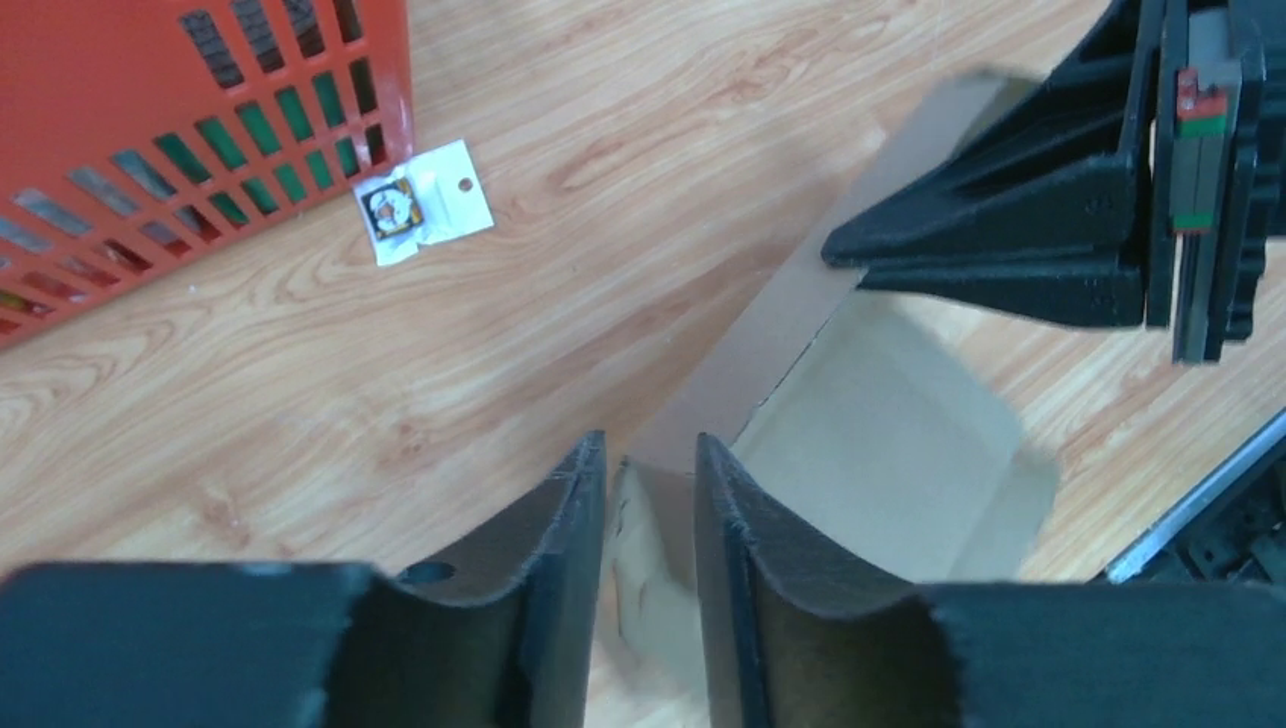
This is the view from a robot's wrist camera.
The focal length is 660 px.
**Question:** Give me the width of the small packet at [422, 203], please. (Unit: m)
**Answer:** Approx. 0.063 m.

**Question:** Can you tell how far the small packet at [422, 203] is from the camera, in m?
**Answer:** Approx. 0.351 m.

